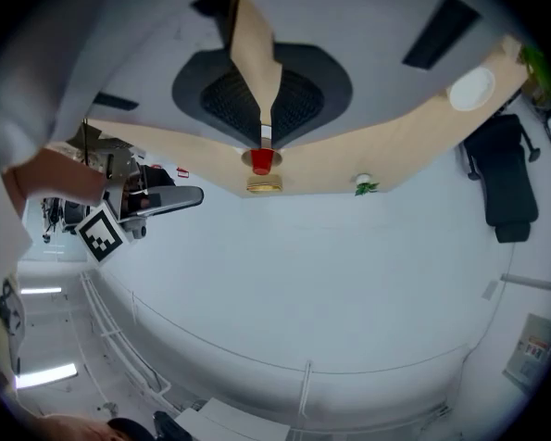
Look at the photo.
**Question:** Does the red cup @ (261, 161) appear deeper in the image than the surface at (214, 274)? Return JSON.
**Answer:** {"answer": false}

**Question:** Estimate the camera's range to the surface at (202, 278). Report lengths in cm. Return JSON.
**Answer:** {"answer_cm": 112.5}

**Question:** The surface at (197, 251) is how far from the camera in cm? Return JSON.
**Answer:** {"answer_cm": 115.7}

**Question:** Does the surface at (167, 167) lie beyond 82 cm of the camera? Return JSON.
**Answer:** {"answer": true}

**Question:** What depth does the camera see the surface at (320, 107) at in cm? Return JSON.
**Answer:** {"answer_cm": 5.5}

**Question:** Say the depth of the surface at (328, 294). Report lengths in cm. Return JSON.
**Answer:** {"answer_cm": 86.3}

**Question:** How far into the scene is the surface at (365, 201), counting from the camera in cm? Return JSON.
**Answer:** {"answer_cm": 84.6}

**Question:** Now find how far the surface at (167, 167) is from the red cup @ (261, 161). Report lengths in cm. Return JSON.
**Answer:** {"answer_cm": 123.7}

